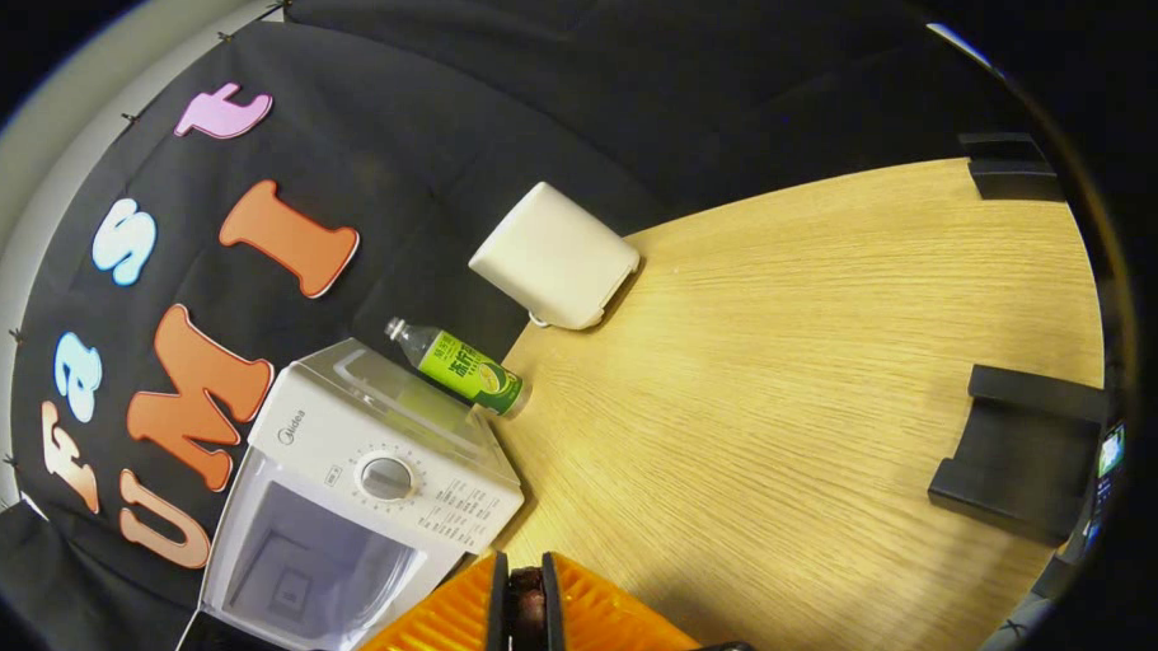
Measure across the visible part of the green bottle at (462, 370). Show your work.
True span ≈ 18.8 cm
Endpoints: (388, 327), (517, 402)
Span in pixels = sqrt((517 - 388)^2 + (402 - 327)^2) = 149 px
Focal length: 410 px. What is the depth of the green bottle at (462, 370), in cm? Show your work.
Distance = focal length * true span / span in pixels = 410 * 18.8 / 149 = 51.7 cm
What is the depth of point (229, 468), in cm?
70.3
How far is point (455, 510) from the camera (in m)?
0.305
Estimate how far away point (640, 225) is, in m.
0.793
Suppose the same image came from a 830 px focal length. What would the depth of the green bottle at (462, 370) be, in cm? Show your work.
Distance = focal length * true span / span in pixels = 830 * 18.8 / 149 = 104.7 cm
